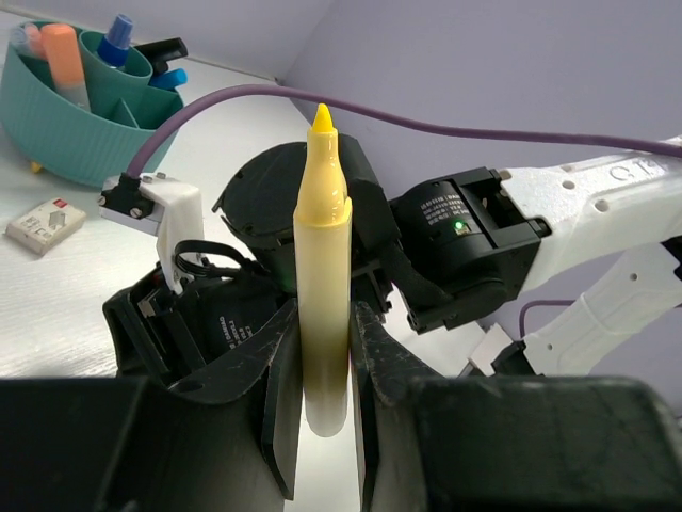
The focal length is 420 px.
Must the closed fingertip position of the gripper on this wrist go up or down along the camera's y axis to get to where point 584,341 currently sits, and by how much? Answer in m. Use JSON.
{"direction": "down", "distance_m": 0.065}

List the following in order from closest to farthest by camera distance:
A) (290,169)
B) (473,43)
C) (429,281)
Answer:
(290,169), (429,281), (473,43)

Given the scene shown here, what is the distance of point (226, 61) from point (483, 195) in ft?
2.51

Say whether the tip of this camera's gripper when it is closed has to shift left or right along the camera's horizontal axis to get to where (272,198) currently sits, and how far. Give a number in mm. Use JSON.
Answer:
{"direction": "left", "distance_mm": 25}

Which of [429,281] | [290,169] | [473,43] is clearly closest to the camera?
[290,169]

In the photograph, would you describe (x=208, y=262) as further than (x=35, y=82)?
No

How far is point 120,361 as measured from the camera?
232 millimetres

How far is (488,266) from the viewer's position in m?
0.22

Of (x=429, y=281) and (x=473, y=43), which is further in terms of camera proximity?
(x=473, y=43)

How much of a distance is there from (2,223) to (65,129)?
0.09 m

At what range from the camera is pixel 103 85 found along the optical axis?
366mm

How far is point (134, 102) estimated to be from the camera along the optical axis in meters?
0.40

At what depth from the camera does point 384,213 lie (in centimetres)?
19.3

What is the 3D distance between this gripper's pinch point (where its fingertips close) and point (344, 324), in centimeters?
3.2

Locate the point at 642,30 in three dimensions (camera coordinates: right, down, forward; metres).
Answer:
(0.450, -0.349, 0.624)

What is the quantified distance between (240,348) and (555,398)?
0.08 metres

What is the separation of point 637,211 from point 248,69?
2.780 feet

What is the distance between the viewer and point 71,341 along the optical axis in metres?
0.31

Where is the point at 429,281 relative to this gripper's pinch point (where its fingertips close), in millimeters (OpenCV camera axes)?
(51, -6, 72)

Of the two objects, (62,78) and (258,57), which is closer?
(62,78)

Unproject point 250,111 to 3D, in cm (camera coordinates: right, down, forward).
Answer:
(-16.8, -27.1, 75.0)

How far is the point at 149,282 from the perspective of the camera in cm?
23.3

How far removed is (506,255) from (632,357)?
0.66m

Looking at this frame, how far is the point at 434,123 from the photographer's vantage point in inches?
32.28

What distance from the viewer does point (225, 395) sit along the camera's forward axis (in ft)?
0.13

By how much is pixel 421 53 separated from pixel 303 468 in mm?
864

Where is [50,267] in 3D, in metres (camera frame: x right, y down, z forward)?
(-0.240, 0.004, 0.337)
